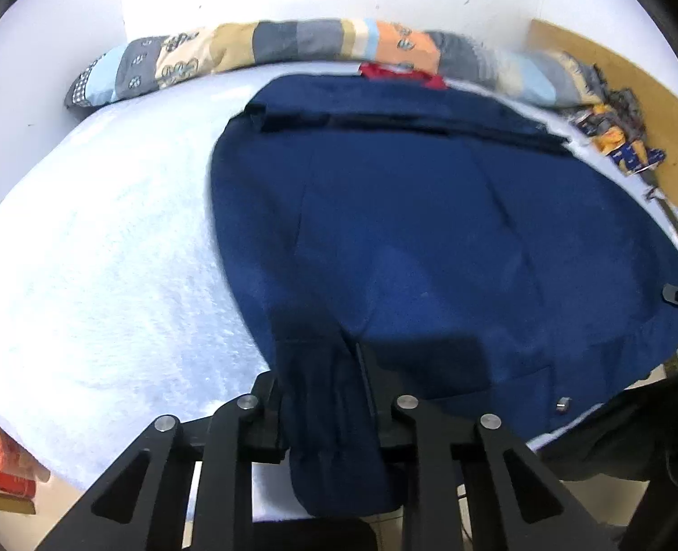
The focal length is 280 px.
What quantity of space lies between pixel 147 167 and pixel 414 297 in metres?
0.298

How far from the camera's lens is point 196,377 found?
12.2 centimetres

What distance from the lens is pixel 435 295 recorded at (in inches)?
5.81

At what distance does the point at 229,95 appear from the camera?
380 millimetres

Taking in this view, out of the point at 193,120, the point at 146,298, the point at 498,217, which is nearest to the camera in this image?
the point at 146,298

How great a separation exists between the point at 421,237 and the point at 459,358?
80 millimetres

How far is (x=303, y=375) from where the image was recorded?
0.092 metres

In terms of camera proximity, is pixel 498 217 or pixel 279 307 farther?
pixel 498 217

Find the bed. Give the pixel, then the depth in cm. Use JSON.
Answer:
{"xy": [106, 262], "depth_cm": 16.0}

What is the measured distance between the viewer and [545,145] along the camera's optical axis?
29.9cm

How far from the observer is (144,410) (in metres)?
0.107

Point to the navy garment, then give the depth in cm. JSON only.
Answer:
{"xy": [408, 217], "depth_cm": 18.1}

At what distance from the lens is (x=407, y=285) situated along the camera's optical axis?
0.150m

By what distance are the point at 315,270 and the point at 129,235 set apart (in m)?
0.160

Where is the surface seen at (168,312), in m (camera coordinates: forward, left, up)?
(0.142, 0.100, -0.022)

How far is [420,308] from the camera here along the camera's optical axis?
143 millimetres

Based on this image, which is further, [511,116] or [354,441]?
[511,116]

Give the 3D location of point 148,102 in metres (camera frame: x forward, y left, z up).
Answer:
(0.430, 0.427, 0.399)

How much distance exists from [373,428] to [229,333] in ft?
0.316
